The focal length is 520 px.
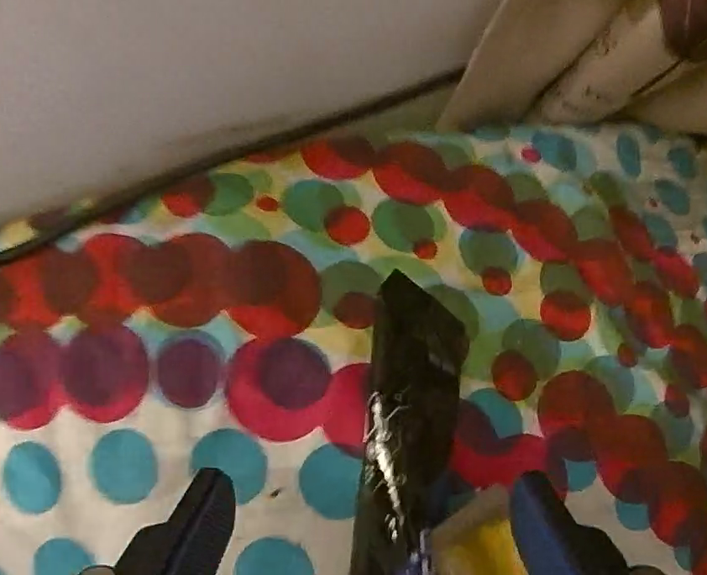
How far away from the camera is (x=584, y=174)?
0.709 feet

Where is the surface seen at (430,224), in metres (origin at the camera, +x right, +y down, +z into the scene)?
(0.029, -0.024, 0.196)

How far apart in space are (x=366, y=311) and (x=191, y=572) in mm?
112

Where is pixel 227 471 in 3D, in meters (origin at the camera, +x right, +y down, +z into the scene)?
(-0.039, 0.056, 0.148)

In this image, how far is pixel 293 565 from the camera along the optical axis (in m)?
0.139

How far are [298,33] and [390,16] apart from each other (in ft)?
0.108

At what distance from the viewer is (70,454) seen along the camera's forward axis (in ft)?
0.462

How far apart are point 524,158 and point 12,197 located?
0.214m

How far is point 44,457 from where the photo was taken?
0.454ft

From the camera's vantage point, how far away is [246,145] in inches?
7.09

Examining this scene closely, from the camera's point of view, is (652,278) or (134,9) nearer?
(134,9)

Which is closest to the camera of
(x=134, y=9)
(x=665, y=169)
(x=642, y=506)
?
(x=134, y=9)

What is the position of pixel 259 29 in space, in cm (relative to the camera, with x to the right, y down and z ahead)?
(-3.1, -8.6, 15.5)

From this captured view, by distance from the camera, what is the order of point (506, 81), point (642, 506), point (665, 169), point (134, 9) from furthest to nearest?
point (665, 169) > point (506, 81) > point (642, 506) > point (134, 9)

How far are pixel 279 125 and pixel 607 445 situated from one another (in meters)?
0.174

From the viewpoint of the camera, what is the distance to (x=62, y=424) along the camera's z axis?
0.144m

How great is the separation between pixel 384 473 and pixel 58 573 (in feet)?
0.359

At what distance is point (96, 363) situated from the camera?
15.4 centimetres

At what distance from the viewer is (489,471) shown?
15.9cm

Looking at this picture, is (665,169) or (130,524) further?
(665,169)

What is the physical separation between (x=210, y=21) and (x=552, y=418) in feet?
0.584

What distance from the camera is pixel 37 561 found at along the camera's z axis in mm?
124

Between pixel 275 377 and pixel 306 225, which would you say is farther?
pixel 306 225
